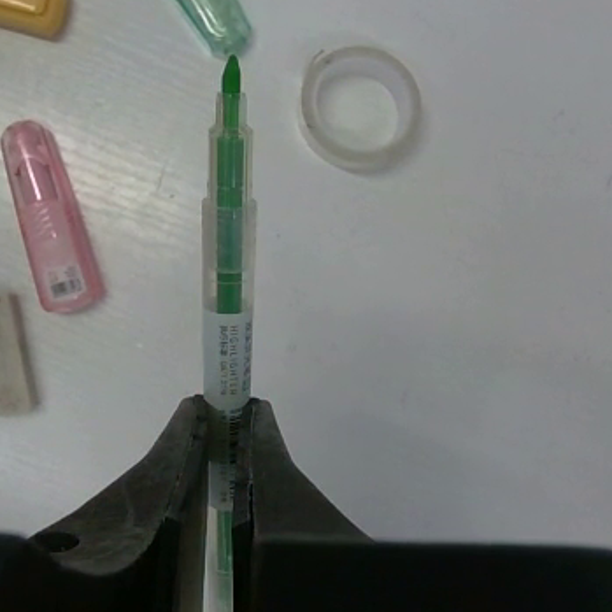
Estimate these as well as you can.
[INFO] distant one of the pink-orange highlighter near (x=56, y=242), the green pen near (x=228, y=207): pink-orange highlighter
[INFO] the pink-orange highlighter near (x=56, y=242) tip-to-tip length (centimetres): 8.6
[INFO] the pink-orange highlighter near (x=56, y=242) measured width (centimetres): 2.6
[INFO] the pink-orange highlighter near (x=56, y=242) / the green pen near (x=228, y=207) distance (centimetres): 19.3
